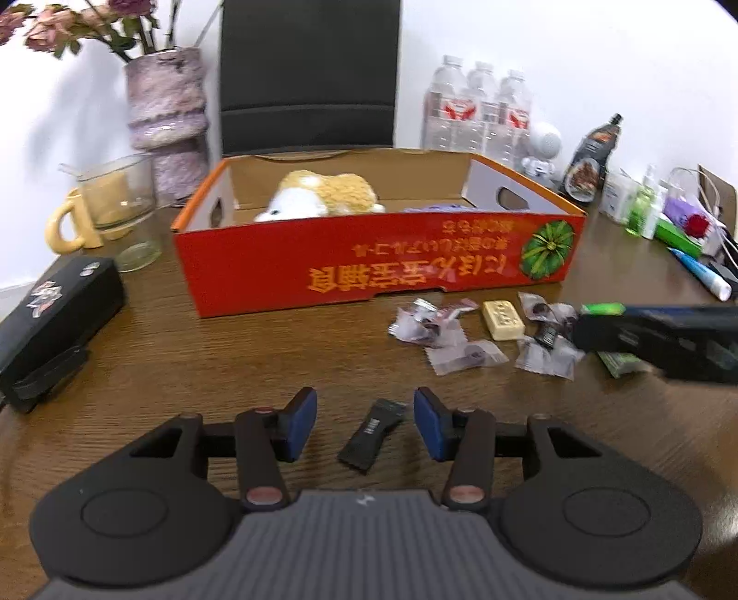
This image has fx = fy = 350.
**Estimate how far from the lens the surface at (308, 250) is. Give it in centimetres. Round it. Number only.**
22

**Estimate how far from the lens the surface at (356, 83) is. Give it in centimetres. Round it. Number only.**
41

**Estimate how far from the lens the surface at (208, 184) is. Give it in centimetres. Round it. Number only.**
28

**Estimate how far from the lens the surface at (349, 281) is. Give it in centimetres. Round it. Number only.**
25

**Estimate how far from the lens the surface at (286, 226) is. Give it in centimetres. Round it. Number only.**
21

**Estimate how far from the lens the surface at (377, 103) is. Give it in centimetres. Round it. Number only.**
43

